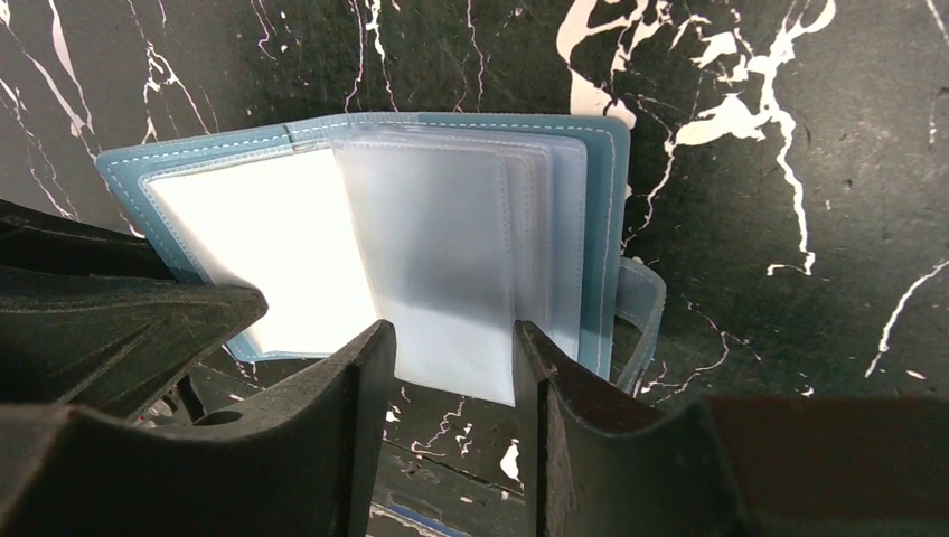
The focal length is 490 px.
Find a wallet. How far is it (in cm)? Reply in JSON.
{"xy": [430, 220], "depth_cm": 14.5}
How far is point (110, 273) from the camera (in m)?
0.163
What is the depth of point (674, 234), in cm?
13.4
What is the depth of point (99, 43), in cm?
17.0
